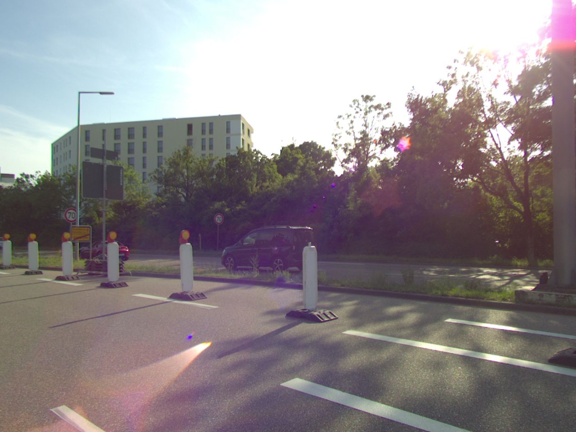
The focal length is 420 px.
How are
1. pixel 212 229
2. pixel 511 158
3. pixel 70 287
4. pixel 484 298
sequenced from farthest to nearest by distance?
pixel 212 229, pixel 511 158, pixel 70 287, pixel 484 298

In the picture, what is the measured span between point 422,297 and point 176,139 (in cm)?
7727

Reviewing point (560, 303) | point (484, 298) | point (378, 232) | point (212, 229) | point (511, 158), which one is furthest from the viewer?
point (212, 229)

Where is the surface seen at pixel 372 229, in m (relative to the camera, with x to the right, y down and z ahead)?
(6.15, 0.93, 30.46)

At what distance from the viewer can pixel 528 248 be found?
83.2 feet

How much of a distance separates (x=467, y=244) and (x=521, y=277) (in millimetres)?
10629

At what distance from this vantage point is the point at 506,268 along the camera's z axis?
18487 millimetres

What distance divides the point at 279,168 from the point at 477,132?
2912 centimetres

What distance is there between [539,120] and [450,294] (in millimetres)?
10312

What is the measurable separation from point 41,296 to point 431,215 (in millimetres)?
23079

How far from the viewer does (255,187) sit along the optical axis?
39.4 metres

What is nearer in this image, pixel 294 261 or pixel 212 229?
pixel 294 261

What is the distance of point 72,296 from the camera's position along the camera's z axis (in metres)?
9.96

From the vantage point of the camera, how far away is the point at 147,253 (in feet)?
110

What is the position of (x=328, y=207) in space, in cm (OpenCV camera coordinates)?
(280, -59, 2854)

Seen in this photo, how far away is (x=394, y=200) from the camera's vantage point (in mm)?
27767

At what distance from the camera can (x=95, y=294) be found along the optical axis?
10.3 meters

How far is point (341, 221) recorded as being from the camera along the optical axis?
27.3 metres

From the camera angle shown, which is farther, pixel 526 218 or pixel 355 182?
pixel 355 182

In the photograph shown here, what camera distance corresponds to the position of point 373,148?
125 ft

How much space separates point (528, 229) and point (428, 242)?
5903mm

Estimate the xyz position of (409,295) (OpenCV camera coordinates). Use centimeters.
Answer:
(257, 162, 881)

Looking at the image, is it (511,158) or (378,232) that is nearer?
(511,158)
